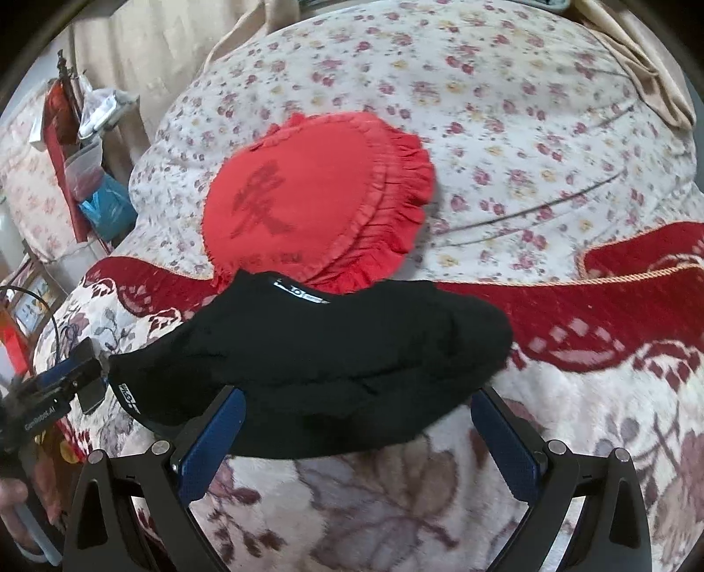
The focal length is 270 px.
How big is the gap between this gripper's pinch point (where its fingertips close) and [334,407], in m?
0.077

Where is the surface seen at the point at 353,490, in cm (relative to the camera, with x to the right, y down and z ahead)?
(-0.1, 13.7, 17.5)

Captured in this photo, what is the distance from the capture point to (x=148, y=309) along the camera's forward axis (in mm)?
473

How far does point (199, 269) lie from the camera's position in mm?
548

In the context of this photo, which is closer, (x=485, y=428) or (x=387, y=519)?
(x=485, y=428)

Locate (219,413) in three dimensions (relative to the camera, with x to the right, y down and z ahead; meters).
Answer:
(-0.050, 0.038, 0.086)

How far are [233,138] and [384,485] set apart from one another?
0.681m

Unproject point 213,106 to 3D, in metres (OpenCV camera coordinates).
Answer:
(-0.337, -0.490, 0.441)

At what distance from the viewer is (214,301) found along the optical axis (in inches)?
13.80

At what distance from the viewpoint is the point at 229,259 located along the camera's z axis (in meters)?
0.399

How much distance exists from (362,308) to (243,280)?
0.733ft

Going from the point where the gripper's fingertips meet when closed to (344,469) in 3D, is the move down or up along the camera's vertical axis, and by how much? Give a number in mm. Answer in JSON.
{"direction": "down", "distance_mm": 88}

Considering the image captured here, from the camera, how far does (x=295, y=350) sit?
23.2 cm

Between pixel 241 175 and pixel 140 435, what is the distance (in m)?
0.423

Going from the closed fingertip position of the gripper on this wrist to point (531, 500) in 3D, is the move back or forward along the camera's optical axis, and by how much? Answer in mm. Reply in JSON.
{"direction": "back", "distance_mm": 77}

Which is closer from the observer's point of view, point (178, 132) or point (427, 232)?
point (427, 232)

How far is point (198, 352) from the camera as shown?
281mm

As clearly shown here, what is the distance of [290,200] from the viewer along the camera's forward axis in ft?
1.143

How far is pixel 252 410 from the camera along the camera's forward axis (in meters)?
0.205

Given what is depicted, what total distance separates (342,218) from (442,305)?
19.9 cm

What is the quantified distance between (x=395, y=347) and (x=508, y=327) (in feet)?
0.324

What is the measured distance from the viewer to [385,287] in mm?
231

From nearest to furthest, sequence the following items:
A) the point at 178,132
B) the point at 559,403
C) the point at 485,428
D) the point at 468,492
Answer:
the point at 485,428, the point at 468,492, the point at 559,403, the point at 178,132

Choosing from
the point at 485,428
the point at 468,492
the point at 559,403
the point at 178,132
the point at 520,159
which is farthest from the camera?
the point at 178,132

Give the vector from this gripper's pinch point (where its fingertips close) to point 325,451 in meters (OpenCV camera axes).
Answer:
(-0.022, 0.065, 0.049)

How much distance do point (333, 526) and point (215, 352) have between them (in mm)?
212

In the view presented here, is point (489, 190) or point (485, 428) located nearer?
point (485, 428)
